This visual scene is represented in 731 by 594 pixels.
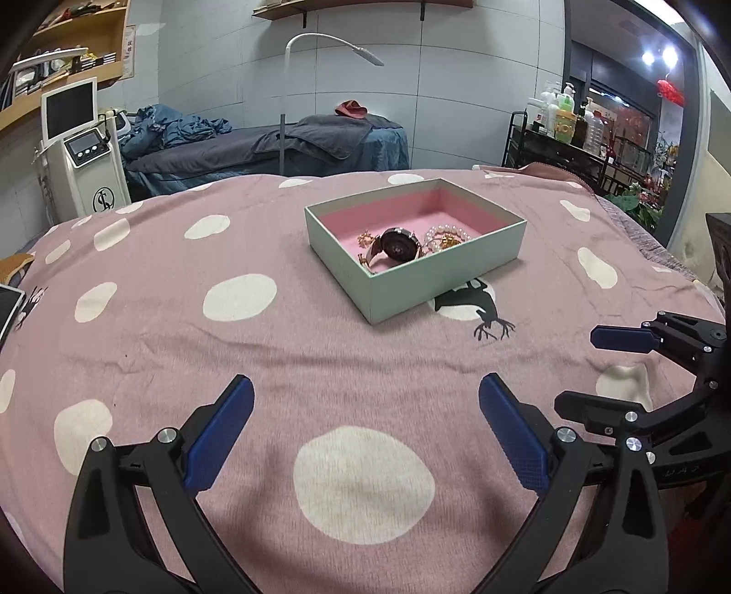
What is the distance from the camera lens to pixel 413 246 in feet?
0.868

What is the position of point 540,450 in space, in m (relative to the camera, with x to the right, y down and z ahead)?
(0.051, 0.045, 0.060)

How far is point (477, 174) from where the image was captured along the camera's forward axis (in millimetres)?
522

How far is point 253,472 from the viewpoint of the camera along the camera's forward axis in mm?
114

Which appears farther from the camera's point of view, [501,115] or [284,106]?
[284,106]

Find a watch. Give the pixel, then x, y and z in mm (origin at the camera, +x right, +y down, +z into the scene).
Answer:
(397, 245), at (32, -49, 270)

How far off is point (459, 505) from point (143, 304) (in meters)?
0.304

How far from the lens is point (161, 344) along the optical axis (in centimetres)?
18.1

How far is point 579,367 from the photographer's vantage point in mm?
167

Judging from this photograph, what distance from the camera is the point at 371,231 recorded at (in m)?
0.338

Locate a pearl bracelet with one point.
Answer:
(450, 232)

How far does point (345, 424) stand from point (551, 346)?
0.169 m

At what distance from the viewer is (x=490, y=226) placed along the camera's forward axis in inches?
12.23

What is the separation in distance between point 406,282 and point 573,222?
13.55 inches

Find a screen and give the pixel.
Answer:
[82,141]

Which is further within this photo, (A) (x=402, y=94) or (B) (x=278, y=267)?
(A) (x=402, y=94)

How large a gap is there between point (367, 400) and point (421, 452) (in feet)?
0.151

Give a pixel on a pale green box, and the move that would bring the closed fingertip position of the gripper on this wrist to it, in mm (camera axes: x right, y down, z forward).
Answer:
[438,274], offset (62, -52, 99)

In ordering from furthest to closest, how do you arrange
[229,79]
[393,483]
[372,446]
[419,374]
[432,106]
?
1. [229,79]
2. [432,106]
3. [419,374]
4. [372,446]
5. [393,483]

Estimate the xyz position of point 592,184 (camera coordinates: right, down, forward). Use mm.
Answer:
(816, -396, 702)

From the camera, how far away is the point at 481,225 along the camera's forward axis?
0.323 m
